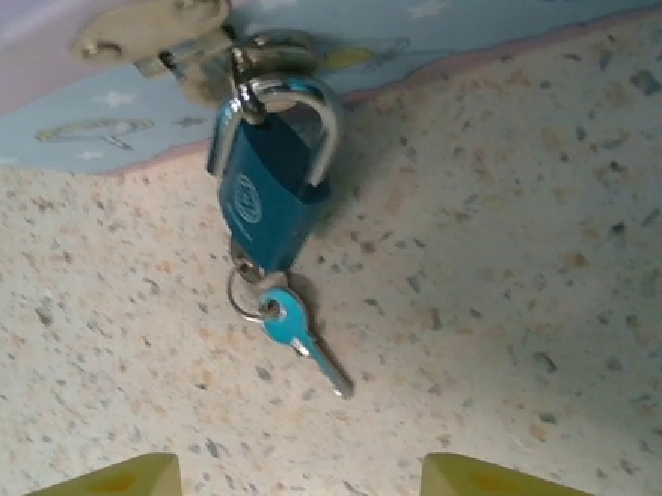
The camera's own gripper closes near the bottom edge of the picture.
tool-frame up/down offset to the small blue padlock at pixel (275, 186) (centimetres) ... up 4
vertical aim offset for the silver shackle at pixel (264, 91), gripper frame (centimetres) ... up 6
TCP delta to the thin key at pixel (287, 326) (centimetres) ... left 0, up 0, forward 5
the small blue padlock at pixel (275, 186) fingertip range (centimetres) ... 5
